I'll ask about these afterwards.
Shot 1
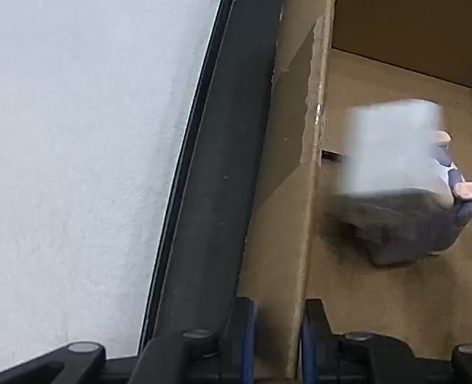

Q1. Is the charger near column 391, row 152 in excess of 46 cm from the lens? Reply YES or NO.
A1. NO

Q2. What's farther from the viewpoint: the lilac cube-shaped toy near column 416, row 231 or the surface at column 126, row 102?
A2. surface at column 126, row 102

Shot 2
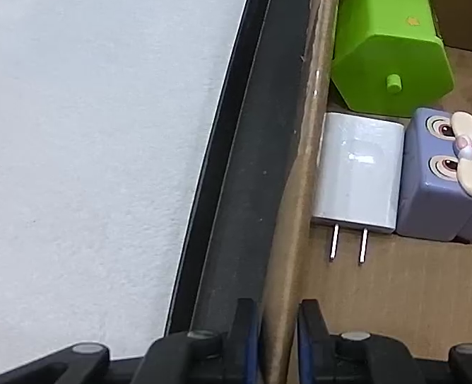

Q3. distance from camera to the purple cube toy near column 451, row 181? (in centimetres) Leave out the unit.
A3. 18.2

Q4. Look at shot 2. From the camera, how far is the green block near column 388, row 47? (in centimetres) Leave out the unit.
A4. 19.9

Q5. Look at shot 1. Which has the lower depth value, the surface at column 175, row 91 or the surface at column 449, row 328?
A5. surface at column 449, row 328

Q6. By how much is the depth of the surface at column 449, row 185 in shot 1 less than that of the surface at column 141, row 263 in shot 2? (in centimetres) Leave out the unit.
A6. 4.7

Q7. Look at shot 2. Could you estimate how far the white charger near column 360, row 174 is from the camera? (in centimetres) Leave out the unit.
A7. 20.3

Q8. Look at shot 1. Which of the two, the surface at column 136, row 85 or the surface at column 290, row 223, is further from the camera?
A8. surface at column 136, row 85

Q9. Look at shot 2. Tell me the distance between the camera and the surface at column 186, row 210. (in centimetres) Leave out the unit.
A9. 23.8

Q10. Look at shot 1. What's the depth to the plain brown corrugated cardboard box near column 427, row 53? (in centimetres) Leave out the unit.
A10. 26.3

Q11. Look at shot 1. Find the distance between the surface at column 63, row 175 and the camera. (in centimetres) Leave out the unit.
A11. 23.6

